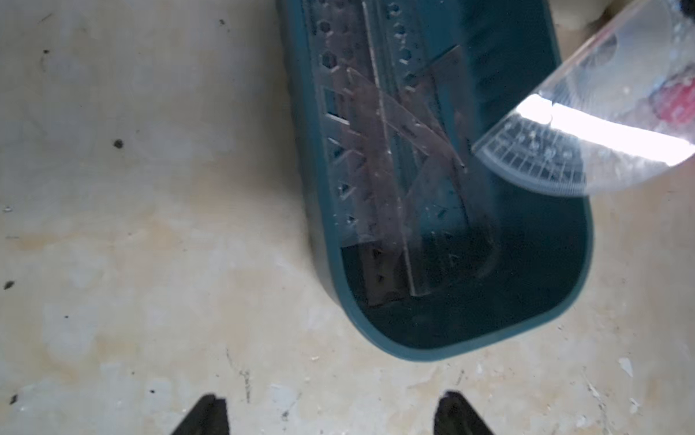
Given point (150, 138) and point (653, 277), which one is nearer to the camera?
point (150, 138)

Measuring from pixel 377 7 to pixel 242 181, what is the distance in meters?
0.148

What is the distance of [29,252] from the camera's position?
18.3 cm

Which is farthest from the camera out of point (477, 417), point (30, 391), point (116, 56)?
point (116, 56)

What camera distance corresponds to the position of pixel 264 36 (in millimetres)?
233

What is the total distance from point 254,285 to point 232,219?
1.46 inches

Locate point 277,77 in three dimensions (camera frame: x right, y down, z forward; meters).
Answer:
(-0.044, -0.082, 0.234)

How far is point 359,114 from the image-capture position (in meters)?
0.250

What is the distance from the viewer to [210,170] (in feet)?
0.708

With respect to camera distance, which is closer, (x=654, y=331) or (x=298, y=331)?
(x=298, y=331)

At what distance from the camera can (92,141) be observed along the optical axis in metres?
0.195

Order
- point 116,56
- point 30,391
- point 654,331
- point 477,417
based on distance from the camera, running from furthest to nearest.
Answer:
point 654,331, point 116,56, point 30,391, point 477,417

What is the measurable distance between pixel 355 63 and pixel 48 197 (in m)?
0.188

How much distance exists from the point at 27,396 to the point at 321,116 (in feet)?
0.652

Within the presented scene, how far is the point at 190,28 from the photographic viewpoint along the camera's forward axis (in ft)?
0.712

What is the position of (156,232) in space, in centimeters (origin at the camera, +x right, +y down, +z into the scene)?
(-10.2, 0.7, 20.3)

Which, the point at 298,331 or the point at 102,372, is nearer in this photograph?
the point at 102,372

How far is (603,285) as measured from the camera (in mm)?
330

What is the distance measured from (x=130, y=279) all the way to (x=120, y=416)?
0.203ft

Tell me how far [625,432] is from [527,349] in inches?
4.68

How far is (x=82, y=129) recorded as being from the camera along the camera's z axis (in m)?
0.194

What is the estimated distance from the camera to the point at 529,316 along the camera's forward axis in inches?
8.26

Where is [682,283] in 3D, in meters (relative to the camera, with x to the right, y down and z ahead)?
(0.310, 0.056, 0.371)
